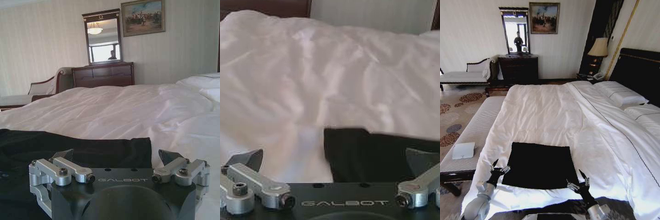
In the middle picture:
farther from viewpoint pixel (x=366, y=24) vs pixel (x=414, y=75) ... pixel (x=366, y=24)
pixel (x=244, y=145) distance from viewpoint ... 348 millimeters
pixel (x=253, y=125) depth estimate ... 408 millimeters
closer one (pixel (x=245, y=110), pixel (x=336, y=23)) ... pixel (x=245, y=110)
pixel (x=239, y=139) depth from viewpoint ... 354 millimeters
